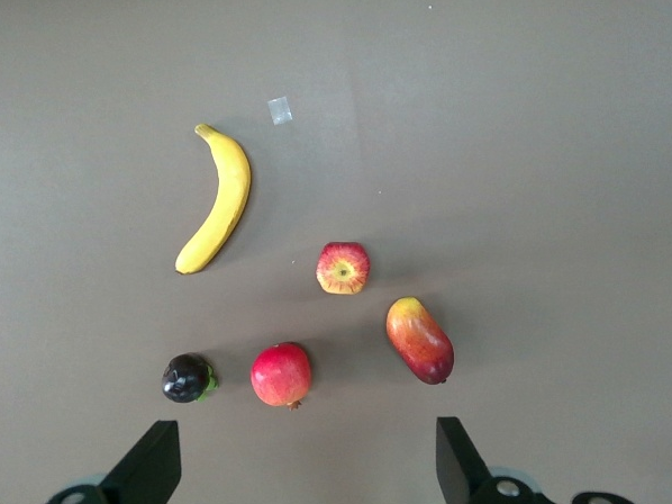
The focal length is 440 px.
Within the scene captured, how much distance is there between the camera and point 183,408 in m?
0.62

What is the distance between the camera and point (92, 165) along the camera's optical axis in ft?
1.86

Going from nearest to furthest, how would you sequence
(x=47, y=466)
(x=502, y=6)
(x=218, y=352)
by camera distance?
1. (x=502, y=6)
2. (x=218, y=352)
3. (x=47, y=466)

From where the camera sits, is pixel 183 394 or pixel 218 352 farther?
pixel 218 352

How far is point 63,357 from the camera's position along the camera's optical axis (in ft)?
2.01

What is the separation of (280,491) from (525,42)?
69.0 centimetres

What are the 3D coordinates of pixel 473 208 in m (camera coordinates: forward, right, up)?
(0.556, 0.176, 0.055)

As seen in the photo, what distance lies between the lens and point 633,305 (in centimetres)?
56.8

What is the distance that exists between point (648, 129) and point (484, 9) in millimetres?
249

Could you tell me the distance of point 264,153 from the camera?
555 millimetres

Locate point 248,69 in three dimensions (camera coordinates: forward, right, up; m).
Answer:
(0.539, -0.107, 0.224)

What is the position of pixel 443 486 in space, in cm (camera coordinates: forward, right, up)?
(16.7, 4.2, -9.2)

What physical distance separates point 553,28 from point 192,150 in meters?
0.46

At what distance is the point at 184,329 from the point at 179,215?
15.7 centimetres

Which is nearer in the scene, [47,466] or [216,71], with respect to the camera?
[216,71]

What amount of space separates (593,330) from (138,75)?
67.6 centimetres

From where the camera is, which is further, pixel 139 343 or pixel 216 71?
pixel 139 343

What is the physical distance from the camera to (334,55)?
1.749ft

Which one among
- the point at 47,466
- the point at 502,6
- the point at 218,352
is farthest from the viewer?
the point at 47,466

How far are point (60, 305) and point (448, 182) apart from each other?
1.813ft

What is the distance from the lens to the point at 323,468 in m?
0.63

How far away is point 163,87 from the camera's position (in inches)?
21.52

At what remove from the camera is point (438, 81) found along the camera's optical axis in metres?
0.53
